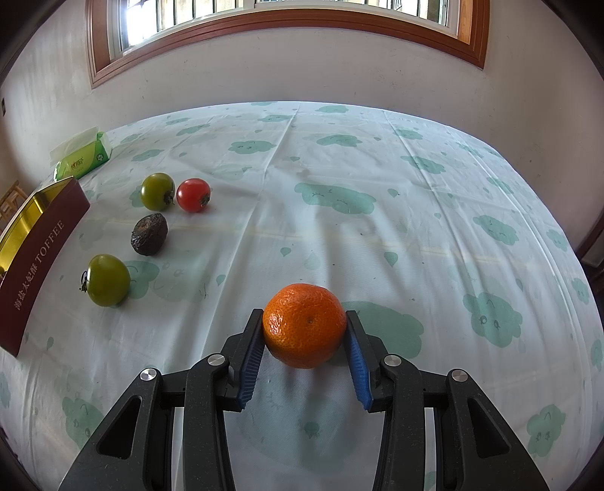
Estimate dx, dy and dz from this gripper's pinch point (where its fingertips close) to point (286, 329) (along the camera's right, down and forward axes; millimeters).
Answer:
(-8, -5, -35)

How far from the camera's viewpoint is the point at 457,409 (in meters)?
0.047

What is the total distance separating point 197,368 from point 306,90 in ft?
2.493

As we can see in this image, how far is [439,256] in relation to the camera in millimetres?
161

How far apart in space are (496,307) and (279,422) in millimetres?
169

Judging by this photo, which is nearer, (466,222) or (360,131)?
(466,222)

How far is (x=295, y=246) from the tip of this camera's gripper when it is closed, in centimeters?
5.6

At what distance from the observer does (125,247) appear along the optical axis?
0.163 metres

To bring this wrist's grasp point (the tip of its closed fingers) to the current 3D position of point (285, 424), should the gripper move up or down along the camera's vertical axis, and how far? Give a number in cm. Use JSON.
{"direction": "down", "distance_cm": 4.6}

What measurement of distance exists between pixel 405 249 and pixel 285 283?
93mm

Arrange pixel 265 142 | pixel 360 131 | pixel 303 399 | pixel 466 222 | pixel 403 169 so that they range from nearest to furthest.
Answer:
pixel 303 399
pixel 466 222
pixel 403 169
pixel 265 142
pixel 360 131

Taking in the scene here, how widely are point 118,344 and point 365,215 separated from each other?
0.698 ft

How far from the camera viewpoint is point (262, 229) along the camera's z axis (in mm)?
175

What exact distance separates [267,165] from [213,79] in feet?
2.097

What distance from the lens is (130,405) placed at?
0.155ft

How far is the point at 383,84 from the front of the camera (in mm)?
537

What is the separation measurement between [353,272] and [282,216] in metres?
0.074

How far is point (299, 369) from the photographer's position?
11.0cm

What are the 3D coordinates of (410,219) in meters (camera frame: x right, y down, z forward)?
(0.094, -0.032, 0.187)

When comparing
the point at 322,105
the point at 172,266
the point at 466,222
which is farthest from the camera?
the point at 322,105

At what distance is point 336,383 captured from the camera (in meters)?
0.105

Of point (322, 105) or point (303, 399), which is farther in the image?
point (322, 105)

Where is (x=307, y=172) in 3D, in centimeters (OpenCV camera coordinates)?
(0.5, -8.6, 23.0)

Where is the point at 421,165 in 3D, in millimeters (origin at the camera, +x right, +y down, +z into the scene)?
(155, -118, 260)

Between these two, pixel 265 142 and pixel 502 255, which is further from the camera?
pixel 265 142

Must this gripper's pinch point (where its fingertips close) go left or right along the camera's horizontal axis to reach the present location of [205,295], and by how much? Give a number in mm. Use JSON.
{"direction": "left", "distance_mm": 63}

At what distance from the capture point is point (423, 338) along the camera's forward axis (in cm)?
12.0
